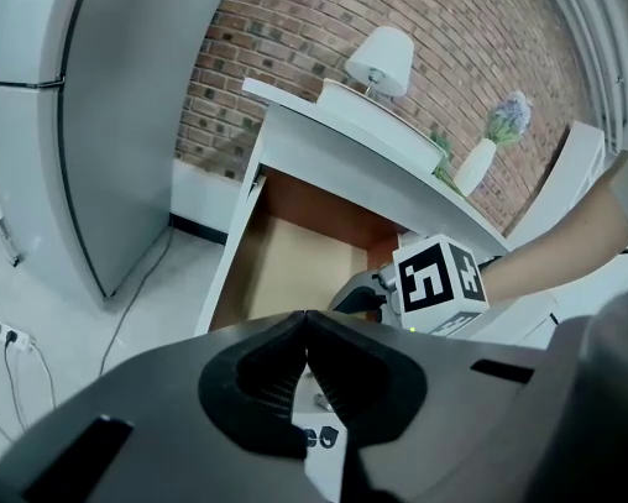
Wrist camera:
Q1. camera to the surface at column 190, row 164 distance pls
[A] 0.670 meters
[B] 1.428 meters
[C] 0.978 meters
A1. A

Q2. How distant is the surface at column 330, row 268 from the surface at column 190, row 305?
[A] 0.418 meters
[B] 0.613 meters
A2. B

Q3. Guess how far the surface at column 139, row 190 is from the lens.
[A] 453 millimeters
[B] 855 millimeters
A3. A

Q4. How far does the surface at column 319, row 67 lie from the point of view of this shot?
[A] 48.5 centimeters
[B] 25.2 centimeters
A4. A

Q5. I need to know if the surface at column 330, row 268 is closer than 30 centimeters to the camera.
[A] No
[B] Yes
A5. A

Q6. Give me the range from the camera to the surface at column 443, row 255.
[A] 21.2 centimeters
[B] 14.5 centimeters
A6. B

